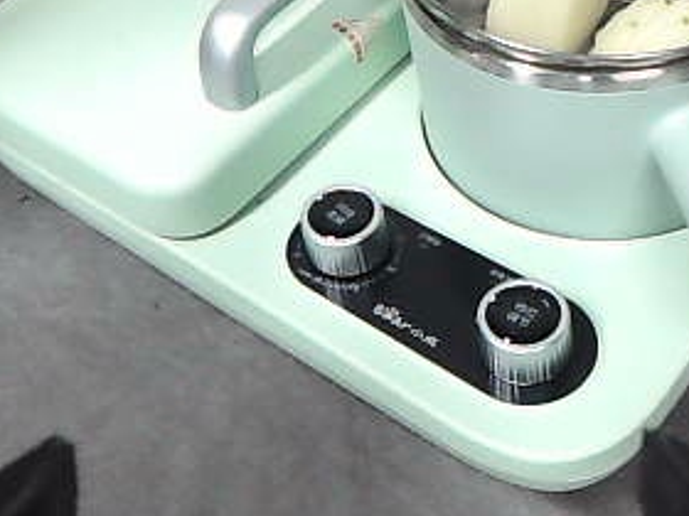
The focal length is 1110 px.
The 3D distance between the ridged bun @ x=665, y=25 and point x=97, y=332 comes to 27.9cm.
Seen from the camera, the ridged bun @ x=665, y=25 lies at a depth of 39.8cm.
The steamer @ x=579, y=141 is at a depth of 38.5cm.
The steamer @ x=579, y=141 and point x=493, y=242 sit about 6.6cm from each other.
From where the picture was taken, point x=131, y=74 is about 47.9cm away.
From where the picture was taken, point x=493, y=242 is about 43.6cm away.
